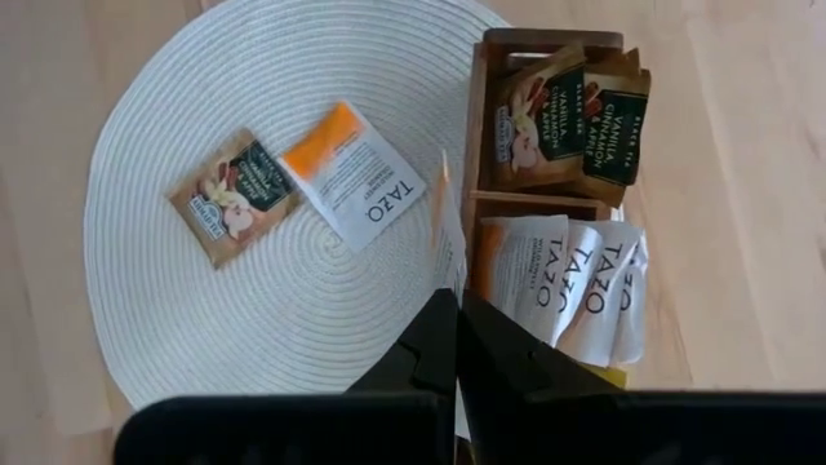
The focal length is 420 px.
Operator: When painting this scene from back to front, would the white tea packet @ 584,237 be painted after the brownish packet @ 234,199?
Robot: yes
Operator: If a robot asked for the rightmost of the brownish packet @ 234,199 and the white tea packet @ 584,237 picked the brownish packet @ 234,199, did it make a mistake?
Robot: yes
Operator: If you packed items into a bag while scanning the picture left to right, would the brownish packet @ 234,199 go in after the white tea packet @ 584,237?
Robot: no
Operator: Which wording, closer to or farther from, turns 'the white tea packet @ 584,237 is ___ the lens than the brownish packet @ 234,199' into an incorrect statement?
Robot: farther from
